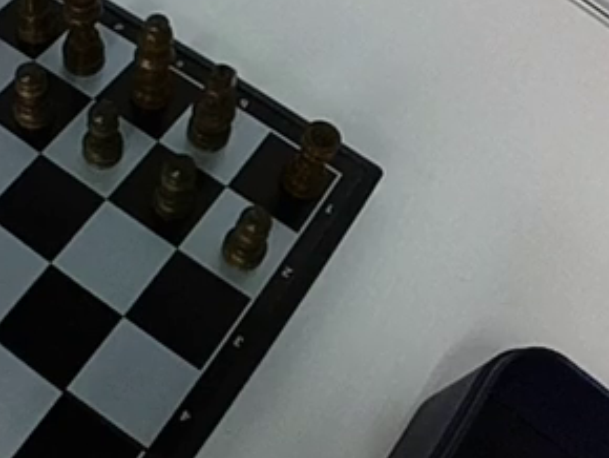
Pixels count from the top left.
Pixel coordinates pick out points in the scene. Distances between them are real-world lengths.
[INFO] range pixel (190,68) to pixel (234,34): 43 millimetres.
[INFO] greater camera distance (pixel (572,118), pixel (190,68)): Pixel (572,118).
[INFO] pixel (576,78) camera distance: 364 millimetres.
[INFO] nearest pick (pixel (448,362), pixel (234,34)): Pixel (448,362).
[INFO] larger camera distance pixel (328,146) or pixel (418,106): Pixel (418,106).
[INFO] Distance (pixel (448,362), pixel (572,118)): 153 millimetres.
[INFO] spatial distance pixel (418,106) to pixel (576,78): 103 millimetres.
